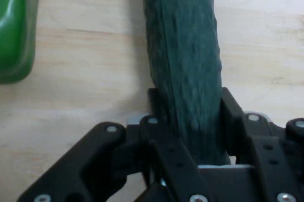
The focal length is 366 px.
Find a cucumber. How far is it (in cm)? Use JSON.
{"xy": [180, 31], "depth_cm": 17.4}
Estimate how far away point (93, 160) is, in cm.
12.4
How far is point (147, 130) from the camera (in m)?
0.14
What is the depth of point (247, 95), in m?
0.22
